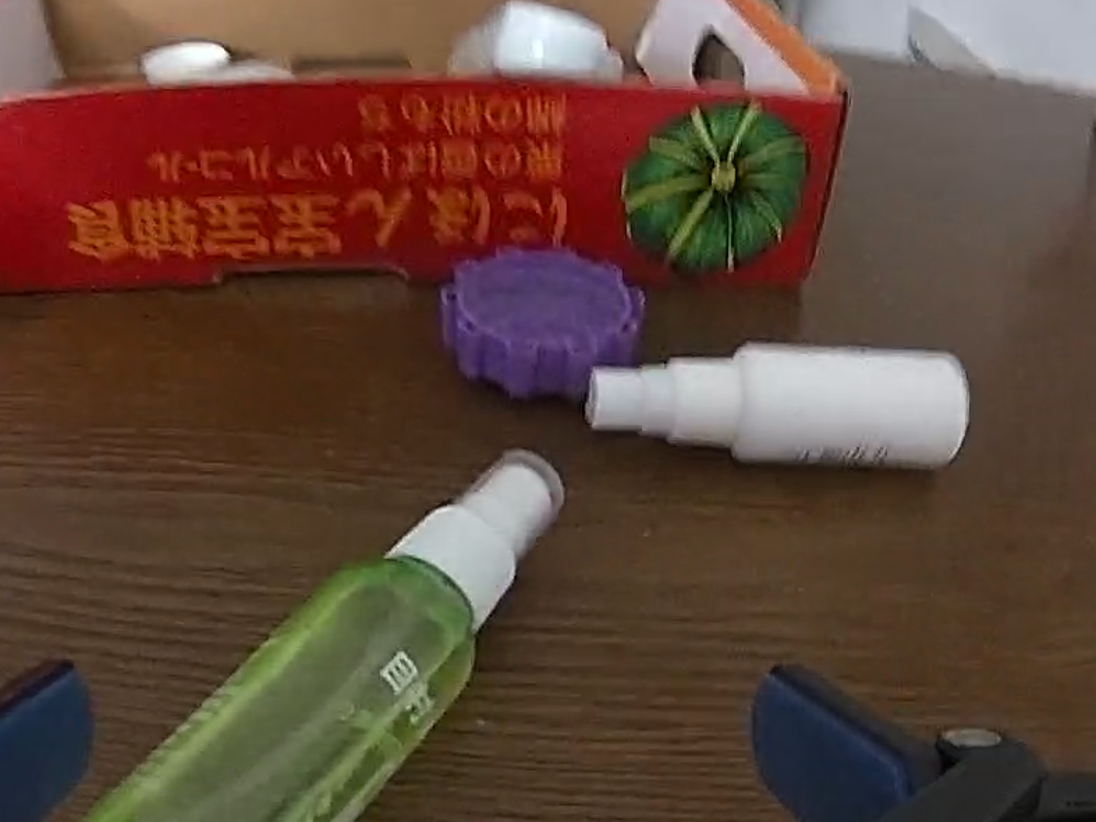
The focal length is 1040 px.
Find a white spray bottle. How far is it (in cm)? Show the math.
Location: (786, 404)
Endpoints: (774, 465), (779, 345)
Span in pixels = √((779 − 774)² + (465 − 345)²) = 120 px
Physical span ≈ 2.9 cm
Depth = focal length × physical span ÷ span in pixels = 1040 × 2.9 ÷ 120 = 25.1 cm
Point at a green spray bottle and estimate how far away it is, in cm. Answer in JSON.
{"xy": [308, 733], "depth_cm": 13.1}
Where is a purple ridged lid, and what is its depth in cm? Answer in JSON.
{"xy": [541, 325], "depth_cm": 26.7}
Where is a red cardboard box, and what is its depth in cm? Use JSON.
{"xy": [326, 216], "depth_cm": 30.6}
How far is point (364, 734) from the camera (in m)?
0.135
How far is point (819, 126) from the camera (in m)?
0.286
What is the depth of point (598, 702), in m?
0.197
